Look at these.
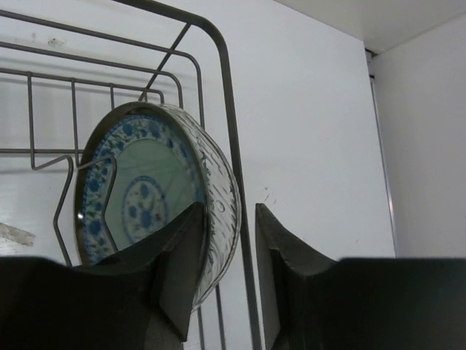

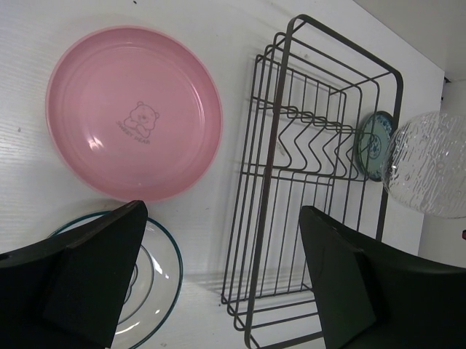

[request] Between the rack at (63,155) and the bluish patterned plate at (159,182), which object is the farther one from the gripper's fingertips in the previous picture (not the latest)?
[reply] the rack
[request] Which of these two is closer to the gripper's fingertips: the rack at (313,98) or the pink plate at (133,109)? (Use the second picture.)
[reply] the pink plate
